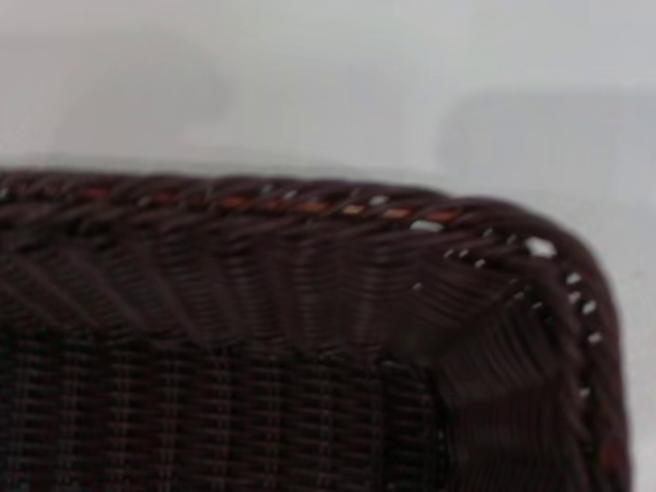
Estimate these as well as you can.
Operator: Estimate how far from the lens the surface at x=608, y=192 is. (in millimeters)
Robot: The surface at x=608, y=192 lies at roughly 276 mm from the camera.
Operator: Looking at this photo, what's the depth of the surface at x=163, y=342? (in millimeters)
Robot: Measured from the camera, the surface at x=163, y=342 is 287 mm away.
Operator: Distance of the surface at x=464, y=112 from the lens? (in millimeters)
Robot: Relative to the camera, the surface at x=464, y=112 sits at a depth of 285 mm.
Operator: What is the Euclidean distance between the surface at x=608, y=192 and the surface at x=464, y=112? (in millimeters)
Robot: distance from the surface at x=608, y=192 to the surface at x=464, y=112 is roughly 72 mm
